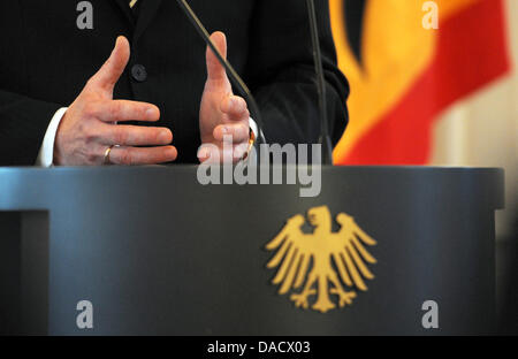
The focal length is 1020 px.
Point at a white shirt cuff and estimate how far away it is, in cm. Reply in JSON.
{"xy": [50, 140], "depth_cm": 128.4}
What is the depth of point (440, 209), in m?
0.93
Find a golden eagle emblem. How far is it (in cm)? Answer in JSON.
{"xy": [321, 259], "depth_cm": 90.6}
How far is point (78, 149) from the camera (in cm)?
125.3
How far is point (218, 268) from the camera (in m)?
0.90
